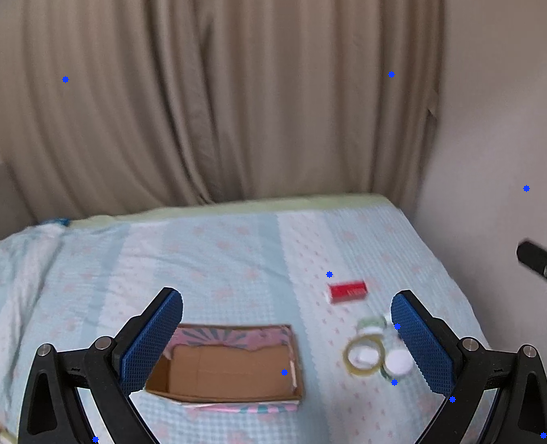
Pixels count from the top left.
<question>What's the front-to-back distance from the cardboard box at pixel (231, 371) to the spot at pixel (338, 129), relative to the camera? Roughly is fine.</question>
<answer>The spot at pixel (338, 129) is farther by 39 cm.</answer>
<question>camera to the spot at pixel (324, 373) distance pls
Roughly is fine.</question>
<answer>48 cm, roughly.</answer>
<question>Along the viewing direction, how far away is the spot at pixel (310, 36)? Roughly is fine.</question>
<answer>Approximately 66 cm.</answer>
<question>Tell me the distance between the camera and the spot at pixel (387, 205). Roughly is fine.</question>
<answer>About 98 cm.</answer>
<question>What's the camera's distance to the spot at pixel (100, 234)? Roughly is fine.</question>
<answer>Maybe 86 cm.</answer>
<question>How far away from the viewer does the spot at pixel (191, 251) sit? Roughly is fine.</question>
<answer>Around 80 cm.</answer>
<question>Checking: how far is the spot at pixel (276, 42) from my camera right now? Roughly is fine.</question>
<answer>It's roughly 67 cm from the lens.</answer>
